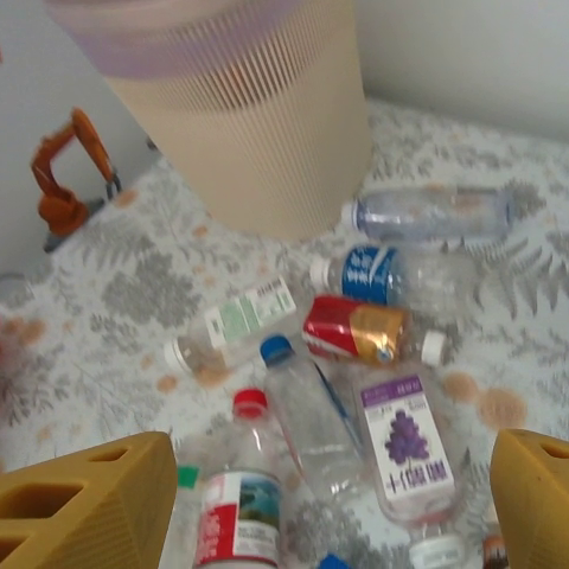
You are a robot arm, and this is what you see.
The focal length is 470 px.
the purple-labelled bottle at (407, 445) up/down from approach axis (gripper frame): Down 20cm
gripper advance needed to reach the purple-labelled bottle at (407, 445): 20cm
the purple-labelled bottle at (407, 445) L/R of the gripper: Right
